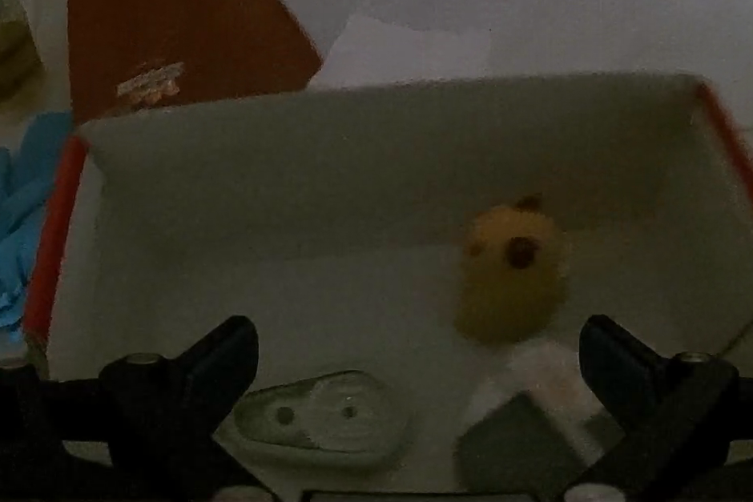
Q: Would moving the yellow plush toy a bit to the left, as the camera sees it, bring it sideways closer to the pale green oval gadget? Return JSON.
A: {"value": "yes"}
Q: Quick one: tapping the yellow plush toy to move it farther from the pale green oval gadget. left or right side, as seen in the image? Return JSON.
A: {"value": "left"}
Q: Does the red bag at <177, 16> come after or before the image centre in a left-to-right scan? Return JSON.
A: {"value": "before"}
